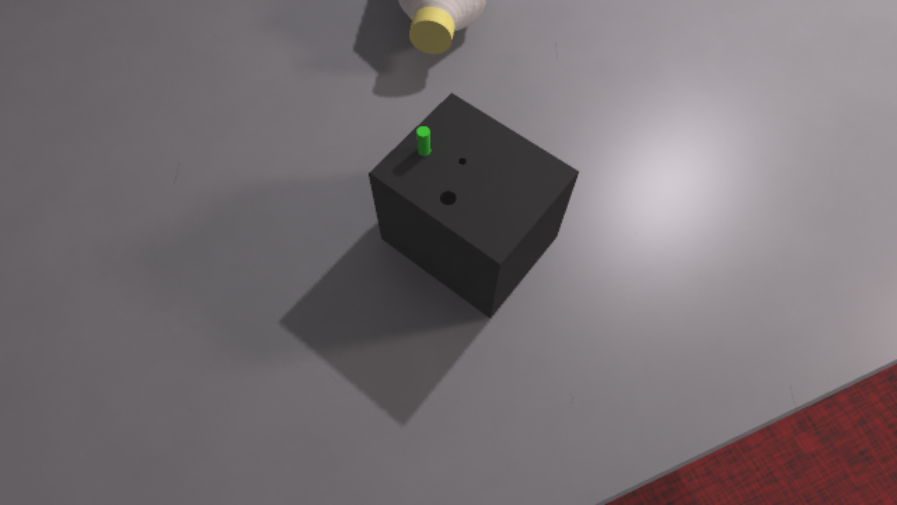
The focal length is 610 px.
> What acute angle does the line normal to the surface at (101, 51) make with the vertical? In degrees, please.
0°
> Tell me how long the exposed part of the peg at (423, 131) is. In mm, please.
17 mm
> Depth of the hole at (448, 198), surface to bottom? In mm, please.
7 mm
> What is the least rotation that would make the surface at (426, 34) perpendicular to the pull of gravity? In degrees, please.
90°
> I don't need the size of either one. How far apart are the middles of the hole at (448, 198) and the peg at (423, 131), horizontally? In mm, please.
32 mm
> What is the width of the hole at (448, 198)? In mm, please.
9 mm
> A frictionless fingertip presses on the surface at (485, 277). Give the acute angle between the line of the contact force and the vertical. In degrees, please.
90°
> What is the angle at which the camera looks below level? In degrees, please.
63°
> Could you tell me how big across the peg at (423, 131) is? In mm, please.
7 mm
